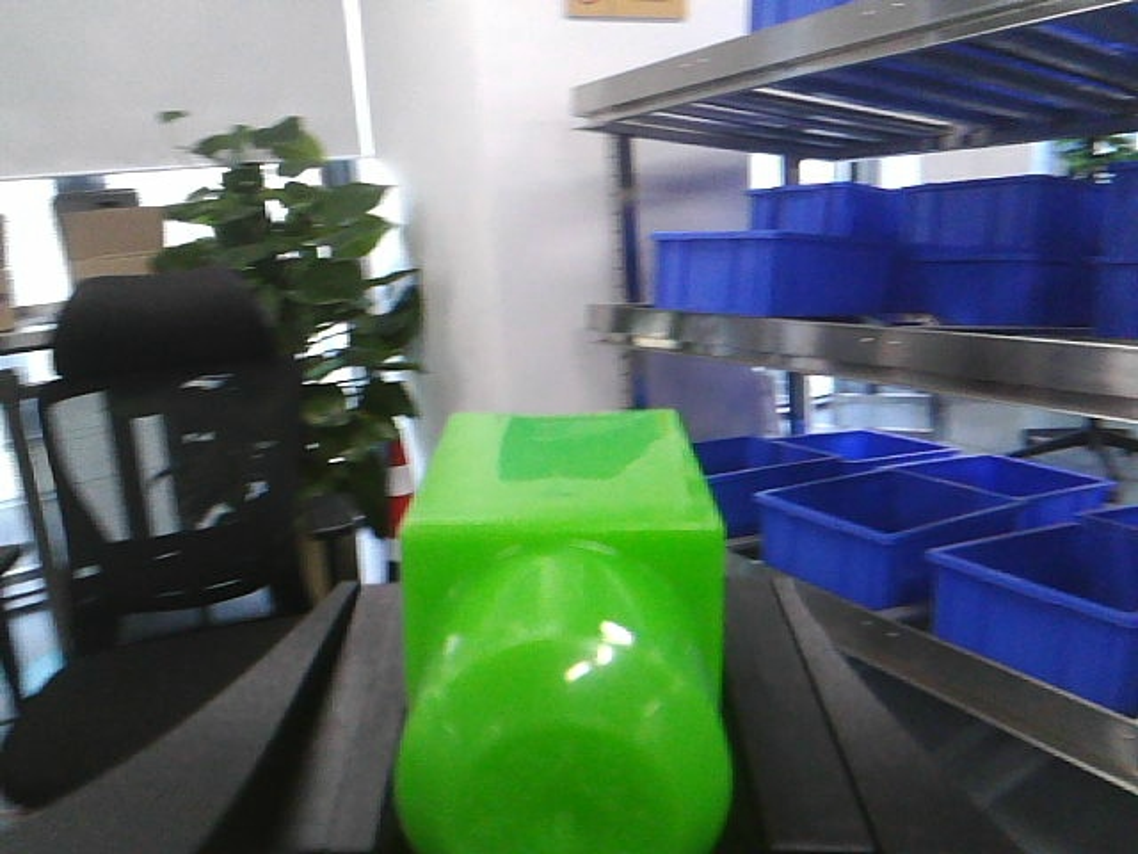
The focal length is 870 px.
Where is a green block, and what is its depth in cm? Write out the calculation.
Position in the image: (571, 516)
Edges: (404, 631), (722, 631)
Apparent size = 722 - 404 = 318 px
Real size ≈ 3.1 cm
Depth = focal length × real size / apparent size = 870 × 3.1 / 318 = 8.5 cm
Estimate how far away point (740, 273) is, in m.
1.744
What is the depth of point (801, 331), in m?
1.631
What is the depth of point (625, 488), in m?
0.091
